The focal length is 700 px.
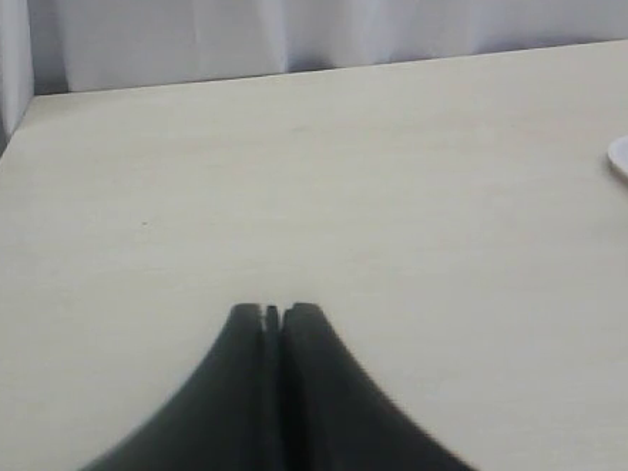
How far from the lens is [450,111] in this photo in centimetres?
58.2

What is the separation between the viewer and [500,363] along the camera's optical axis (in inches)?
13.96

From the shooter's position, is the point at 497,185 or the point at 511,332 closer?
the point at 511,332

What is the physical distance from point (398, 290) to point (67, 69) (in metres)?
0.43

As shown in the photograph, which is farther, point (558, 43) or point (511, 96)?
point (558, 43)

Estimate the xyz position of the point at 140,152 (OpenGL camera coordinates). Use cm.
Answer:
(-14.3, 6.8, -56.7)

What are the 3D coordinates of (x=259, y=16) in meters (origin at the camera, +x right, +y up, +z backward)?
(-0.050, 0.204, -0.641)

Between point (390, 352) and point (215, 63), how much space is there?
0.40m

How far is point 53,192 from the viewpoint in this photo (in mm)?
528

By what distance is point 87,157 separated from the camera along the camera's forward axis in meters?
0.57

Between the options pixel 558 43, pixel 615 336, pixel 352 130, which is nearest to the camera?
pixel 615 336

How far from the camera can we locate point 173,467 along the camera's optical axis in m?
0.07

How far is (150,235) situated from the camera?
473mm

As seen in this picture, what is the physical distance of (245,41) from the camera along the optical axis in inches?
25.70

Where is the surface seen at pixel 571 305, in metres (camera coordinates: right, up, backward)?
(0.137, -0.037, -0.384)

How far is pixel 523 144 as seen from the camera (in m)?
0.53

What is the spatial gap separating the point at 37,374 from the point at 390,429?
13.37 inches

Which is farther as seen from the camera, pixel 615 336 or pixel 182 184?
pixel 182 184

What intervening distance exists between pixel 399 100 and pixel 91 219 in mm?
280

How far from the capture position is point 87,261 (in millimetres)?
455

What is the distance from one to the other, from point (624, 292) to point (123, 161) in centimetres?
37.4

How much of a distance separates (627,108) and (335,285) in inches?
12.15

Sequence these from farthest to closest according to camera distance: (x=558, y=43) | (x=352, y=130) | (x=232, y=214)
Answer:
(x=558, y=43), (x=352, y=130), (x=232, y=214)
